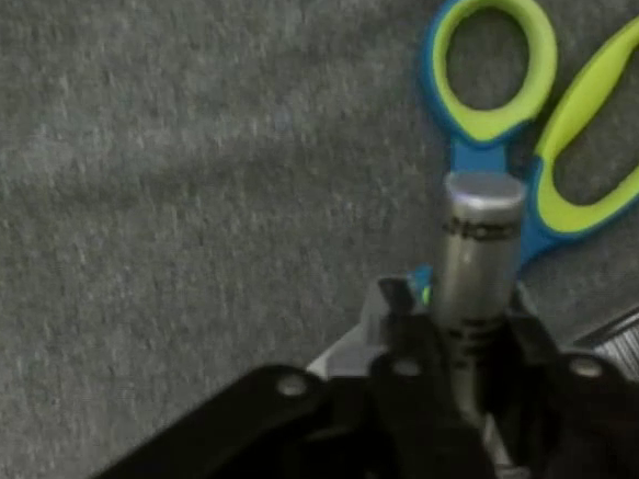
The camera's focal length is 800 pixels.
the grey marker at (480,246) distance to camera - 15 cm.
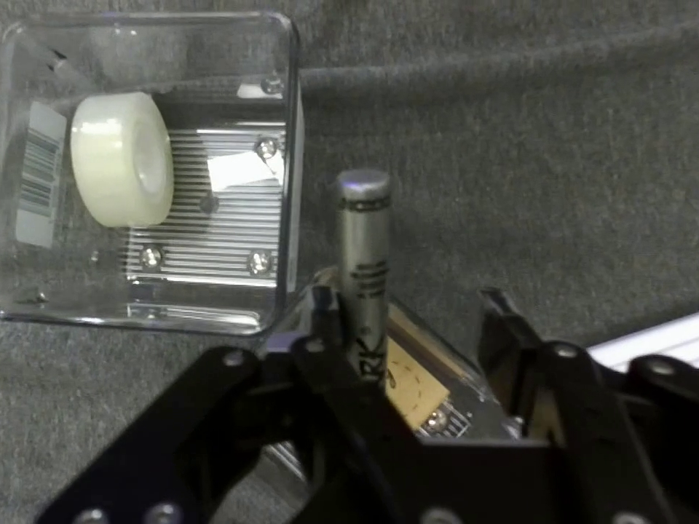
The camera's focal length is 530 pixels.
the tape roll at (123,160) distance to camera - 19 cm.
